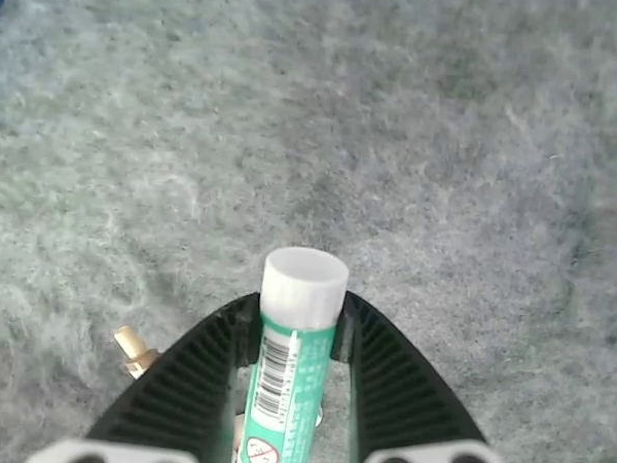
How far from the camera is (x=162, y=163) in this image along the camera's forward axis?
6.33 inches

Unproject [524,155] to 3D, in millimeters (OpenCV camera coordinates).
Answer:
(66, -23, 141)

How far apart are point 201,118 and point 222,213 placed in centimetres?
3.2

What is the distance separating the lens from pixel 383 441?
0.081 meters

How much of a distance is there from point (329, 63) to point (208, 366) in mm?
95

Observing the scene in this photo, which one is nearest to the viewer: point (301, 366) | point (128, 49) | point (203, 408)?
point (203, 408)

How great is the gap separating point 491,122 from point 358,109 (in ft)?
0.133

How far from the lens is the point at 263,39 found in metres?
0.144

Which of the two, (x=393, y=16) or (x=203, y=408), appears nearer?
(x=203, y=408)

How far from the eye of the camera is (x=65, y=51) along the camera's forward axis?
156 millimetres

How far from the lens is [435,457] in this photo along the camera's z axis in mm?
74

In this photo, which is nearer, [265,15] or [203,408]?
[203,408]

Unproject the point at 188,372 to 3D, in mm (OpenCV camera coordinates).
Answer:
(-25, 29, 97)

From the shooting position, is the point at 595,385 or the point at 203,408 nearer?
the point at 203,408

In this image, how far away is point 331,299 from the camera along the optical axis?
117mm

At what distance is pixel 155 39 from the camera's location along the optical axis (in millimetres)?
150

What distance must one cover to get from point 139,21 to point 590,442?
0.692 ft

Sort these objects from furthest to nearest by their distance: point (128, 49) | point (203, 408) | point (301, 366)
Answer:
point (128, 49), point (301, 366), point (203, 408)

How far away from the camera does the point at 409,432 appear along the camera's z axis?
0.083 metres

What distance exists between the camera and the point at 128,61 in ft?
0.502

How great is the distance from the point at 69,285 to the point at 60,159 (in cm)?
4.8

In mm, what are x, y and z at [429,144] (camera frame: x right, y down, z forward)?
(38, -27, 145)

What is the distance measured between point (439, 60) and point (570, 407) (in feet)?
0.418
